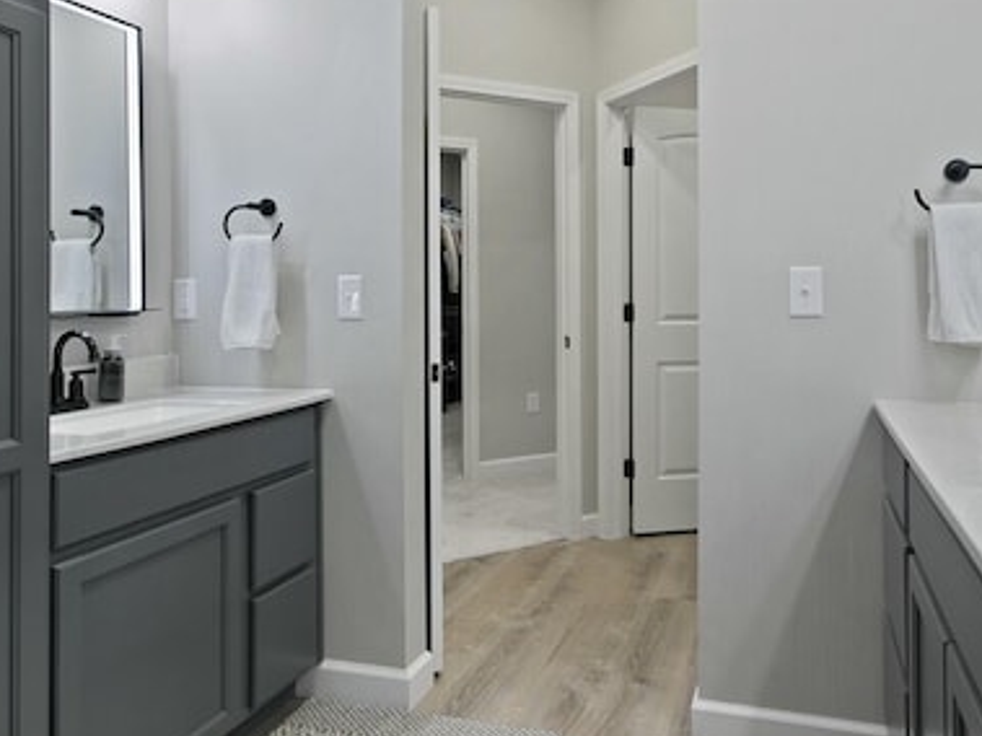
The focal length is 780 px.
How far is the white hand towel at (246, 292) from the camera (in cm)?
224.4
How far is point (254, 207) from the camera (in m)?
2.305
